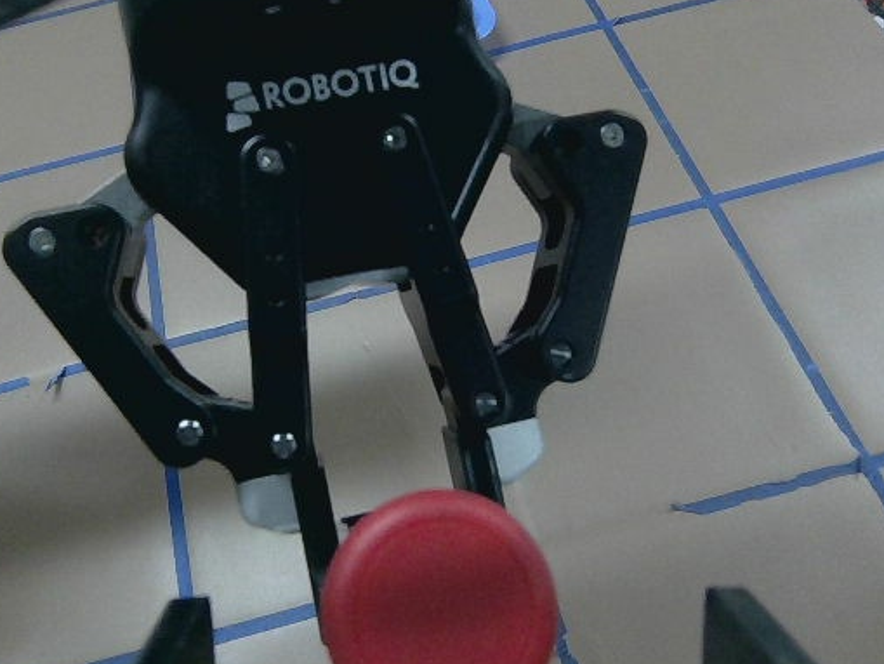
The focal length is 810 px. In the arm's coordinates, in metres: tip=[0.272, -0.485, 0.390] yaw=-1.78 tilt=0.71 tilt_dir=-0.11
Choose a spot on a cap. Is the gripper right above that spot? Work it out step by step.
Cap: pixel (436, 604)
Where the gripper would land: (453, 612)
Error right in the image ≈ -0.002 m
Error up in the image ≈ -0.006 m
Image right, in the arm's axes = (cos(yaw), sin(yaw)) = (cos(-1.78), sin(-1.78)) = (-0.208, -0.978)
Image up, in the arm's axes = (-sin(yaw), cos(yaw)) = (0.978, -0.208)
Move = error right × image right + error up × image up = -0.002 × (-0.208, -0.978) + (-0.006) × (0.978, -0.208) = (-0.005, 0.003) m
Target = tip + move = (0.272, -0.485) + (-0.005, 0.003) = (0.267, -0.482) m
Distance to move = √((-0.005)² + 0.003²) = 0.006 m
Lined up (within 0.02 m)? 0.006 < 0.02, so yes
